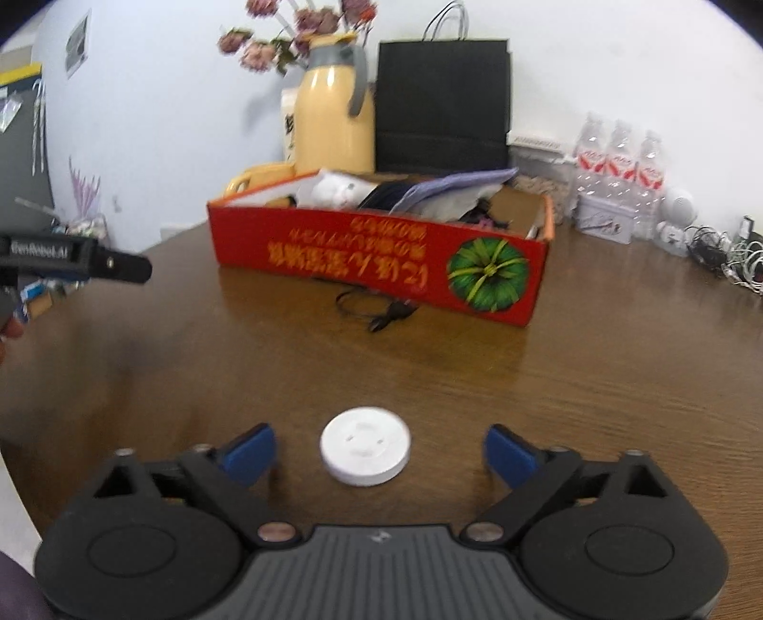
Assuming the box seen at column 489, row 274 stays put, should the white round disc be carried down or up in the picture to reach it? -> Up.
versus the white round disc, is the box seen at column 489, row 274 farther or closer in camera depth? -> Farther.
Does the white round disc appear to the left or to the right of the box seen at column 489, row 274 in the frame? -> Left.
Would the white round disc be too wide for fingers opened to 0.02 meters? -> Yes.
